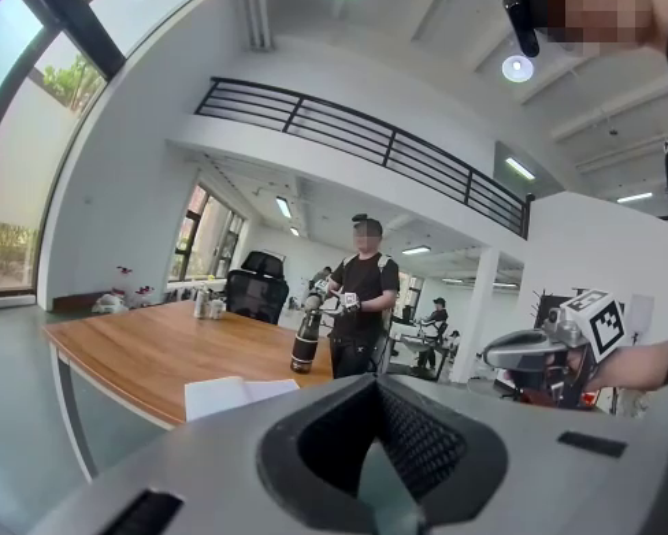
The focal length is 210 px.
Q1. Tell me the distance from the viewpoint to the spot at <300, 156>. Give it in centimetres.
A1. About 255 centimetres.

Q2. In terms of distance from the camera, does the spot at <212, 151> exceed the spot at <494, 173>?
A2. No.

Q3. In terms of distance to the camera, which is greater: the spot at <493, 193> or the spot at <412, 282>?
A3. The spot at <412, 282>.

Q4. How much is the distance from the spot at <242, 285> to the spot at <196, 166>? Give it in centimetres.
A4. About 327 centimetres.

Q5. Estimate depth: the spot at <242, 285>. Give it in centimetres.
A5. About 166 centimetres.

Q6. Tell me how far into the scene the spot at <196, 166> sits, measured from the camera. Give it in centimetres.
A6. About 343 centimetres.

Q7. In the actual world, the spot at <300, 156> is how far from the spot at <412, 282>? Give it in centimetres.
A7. About 441 centimetres.

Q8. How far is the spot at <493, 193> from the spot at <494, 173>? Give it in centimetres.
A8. About 104 centimetres.

